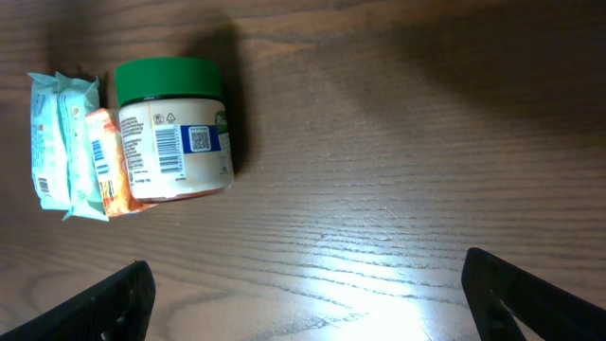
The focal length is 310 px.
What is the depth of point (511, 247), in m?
0.175
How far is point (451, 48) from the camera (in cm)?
17.5
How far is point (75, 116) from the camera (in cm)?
25.8
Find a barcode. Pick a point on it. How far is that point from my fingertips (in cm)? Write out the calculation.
Where the fingertips would meet: at (299, 282), depth ≈ 9.5 cm
Barcode: at (167, 135), depth ≈ 17.7 cm
Forward = object depth − fingertip depth = 17.7 − 9.5 = 8.2 cm
Right of the fingertips ≈ -7.7 cm
Down from the fingertips ≈ -5.4 cm
Straight-line distance = √(forward² + right² + down²) = √(8.2² + (-7.7)² + (-5.4)²) = 12.5 cm
